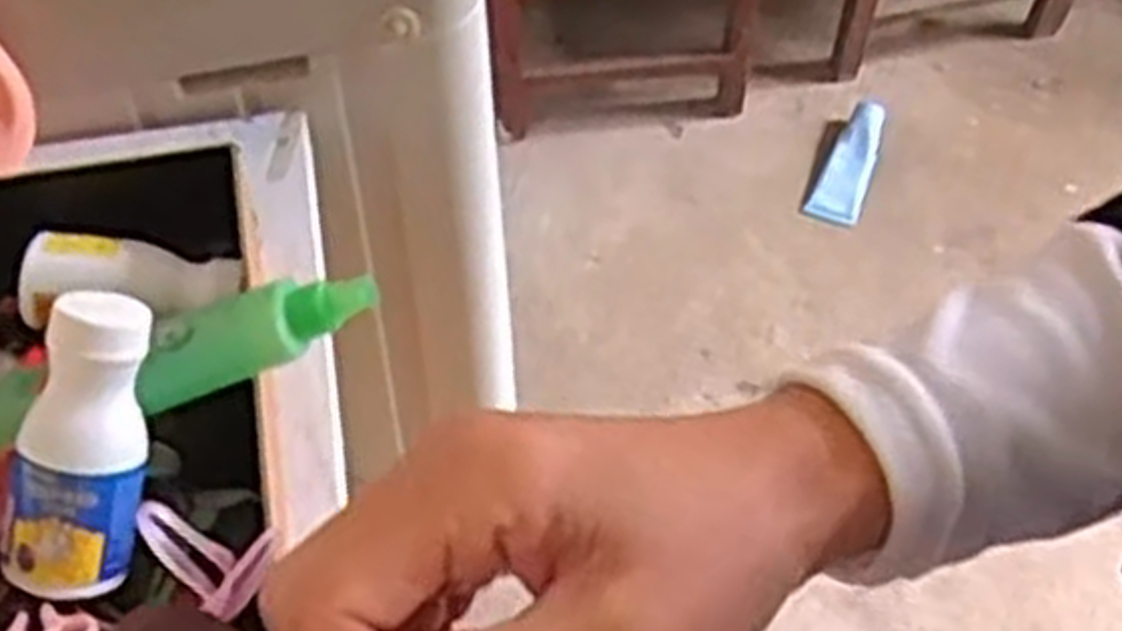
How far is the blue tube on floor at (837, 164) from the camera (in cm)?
180.6
